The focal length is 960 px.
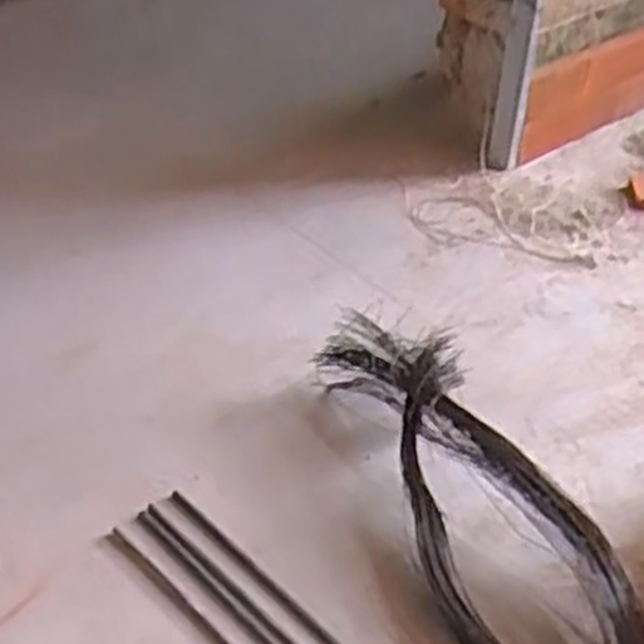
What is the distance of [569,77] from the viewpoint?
4.703ft

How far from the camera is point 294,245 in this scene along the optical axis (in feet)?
3.964

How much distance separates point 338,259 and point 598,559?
567mm

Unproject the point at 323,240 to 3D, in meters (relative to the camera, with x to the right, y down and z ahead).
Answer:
(0.001, -0.098, 1.215)

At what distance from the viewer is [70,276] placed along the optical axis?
119.3 centimetres

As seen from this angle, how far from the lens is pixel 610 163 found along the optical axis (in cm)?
144.6

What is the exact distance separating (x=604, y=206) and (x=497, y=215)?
0.477 ft

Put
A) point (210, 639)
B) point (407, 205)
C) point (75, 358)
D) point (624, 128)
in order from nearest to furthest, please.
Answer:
point (210, 639), point (75, 358), point (407, 205), point (624, 128)

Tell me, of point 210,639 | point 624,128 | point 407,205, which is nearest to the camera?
point 210,639

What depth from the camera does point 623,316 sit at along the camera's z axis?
1.125m

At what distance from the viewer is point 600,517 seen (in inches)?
34.60

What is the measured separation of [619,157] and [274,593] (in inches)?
37.29

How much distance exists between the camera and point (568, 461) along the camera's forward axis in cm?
92.8

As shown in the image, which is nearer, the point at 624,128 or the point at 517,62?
the point at 517,62

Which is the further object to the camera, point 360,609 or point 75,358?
point 75,358

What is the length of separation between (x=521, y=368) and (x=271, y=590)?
16.11 inches

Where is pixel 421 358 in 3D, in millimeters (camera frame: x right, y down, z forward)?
(96, 36, 932)

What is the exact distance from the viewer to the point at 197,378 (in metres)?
0.996

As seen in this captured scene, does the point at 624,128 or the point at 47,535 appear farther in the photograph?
the point at 624,128

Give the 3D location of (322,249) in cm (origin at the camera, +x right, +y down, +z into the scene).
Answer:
(0.0, -8.7, 120.8)

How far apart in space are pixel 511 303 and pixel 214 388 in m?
0.378

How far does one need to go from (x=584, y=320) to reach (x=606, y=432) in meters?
0.186

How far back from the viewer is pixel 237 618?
76.7 centimetres
